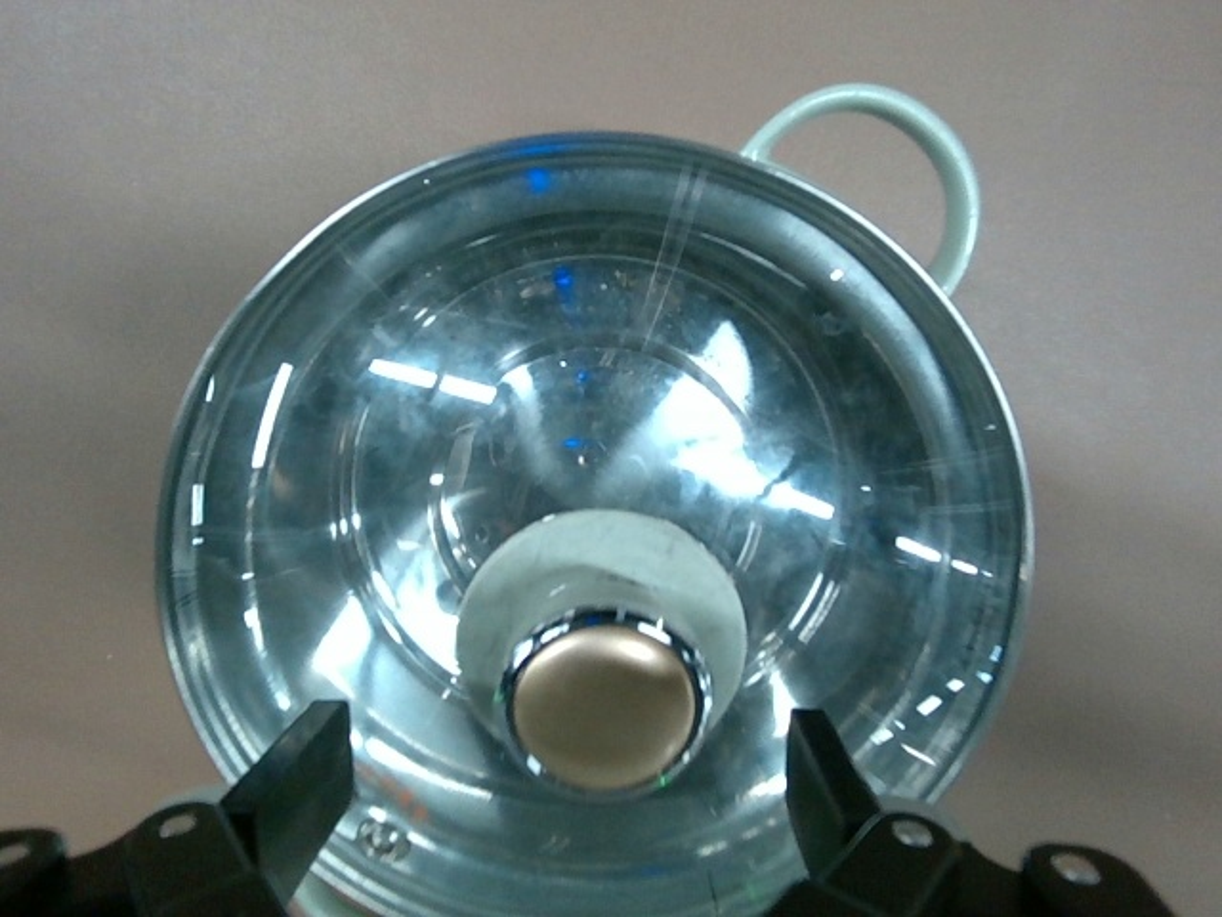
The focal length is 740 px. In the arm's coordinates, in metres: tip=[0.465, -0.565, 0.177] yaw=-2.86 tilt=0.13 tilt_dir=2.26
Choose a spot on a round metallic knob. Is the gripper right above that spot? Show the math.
Round metallic knob: at (604, 711)
Going straight down, the gripper lands at: (570, 746)
Offset right in the picture ≈ 0.007 m
Offset up in the picture ≈ 0.017 m
Picture right, in the arm's axes = (cos(yaw), sin(yaw)) = (cos(-2.86), sin(-2.86)) = (-0.961, -0.278)
Picture up, in the arm's axes = (-sin(yaw), cos(yaw)) = (0.278, -0.961)
Move = offset right × picture right + offset up × picture up = 0.007 × (-0.961, -0.278) + 0.017 × (0.278, -0.961) = (-0.002, -0.018) m
New position = tip + move = (0.465, -0.565) + (-0.002, -0.018) = (0.463, -0.583) m
Distance to move = √((-0.002)² + (-0.018)²) = 0.018 m
Lined up (within 0.02 m)? 0.018 < 0.02, so yes
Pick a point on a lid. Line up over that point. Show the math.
Lid: at (545, 325)
Going straight down, the gripper lands at: (570, 746)
Offset right in the picture ≈ -0.007 m
Offset up in the picture ≈ 0.091 m
Picture right, in the arm's axes = (cos(yaw), sin(yaw)) = (cos(-2.86), sin(-2.86)) = (-0.961, -0.278)
Picture up, in the arm's axes = (-sin(yaw), cos(yaw)) = (0.278, -0.961)
Move = offset right × picture right + offset up × picture up = -0.007 × (-0.961, -0.278) + 0.091 × (0.278, -0.961) = (0.032, -0.086) m
New position = tip + move = (0.465, -0.565) + (0.032, -0.086) = (0.497, -0.651) m
Distance to move = √(0.032² + (-0.086)²) = 0.092 m
Lined up before the move (within 0.02 m)? 0.092 ≥ 0.02, so no
